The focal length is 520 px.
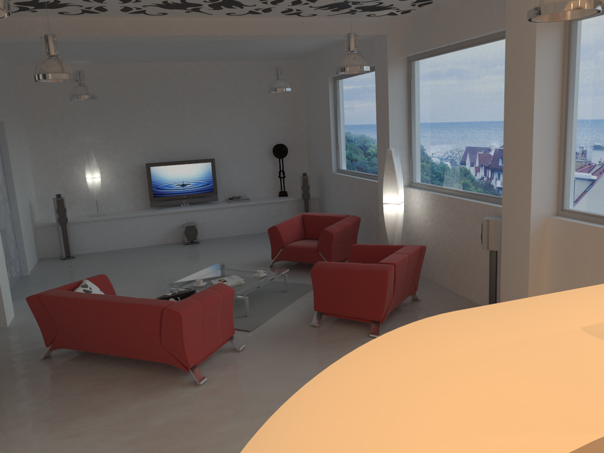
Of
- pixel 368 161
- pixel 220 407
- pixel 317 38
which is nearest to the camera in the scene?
pixel 220 407

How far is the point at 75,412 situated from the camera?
13.9 feet

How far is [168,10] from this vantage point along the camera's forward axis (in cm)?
582

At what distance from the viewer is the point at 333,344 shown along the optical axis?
206 inches

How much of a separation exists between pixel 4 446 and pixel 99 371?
1174 millimetres

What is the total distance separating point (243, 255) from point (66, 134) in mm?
4252

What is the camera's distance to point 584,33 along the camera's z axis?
4.47m

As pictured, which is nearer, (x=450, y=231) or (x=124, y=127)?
(x=450, y=231)

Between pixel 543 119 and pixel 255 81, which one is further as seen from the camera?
pixel 255 81

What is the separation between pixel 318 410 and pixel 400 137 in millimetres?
6697

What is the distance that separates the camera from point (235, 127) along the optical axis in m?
10.9

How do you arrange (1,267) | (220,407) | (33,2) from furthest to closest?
(1,267) > (33,2) > (220,407)

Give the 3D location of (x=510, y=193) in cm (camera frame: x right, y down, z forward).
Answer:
(203, -32, 509)

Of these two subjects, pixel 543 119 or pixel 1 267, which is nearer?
pixel 543 119

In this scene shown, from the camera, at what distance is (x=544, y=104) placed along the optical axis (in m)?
4.70

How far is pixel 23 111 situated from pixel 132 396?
7364 millimetres

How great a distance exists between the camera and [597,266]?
4.45 meters

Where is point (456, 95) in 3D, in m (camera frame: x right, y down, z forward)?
(1.86, -1.57, 6.30)

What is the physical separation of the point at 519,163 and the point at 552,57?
0.97m

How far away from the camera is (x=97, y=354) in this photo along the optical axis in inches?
210

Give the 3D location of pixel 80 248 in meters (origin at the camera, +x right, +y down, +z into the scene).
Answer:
(-4.16, 0.40, 9.83)

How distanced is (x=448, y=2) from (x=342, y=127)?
3937 millimetres

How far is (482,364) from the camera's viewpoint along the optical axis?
99cm
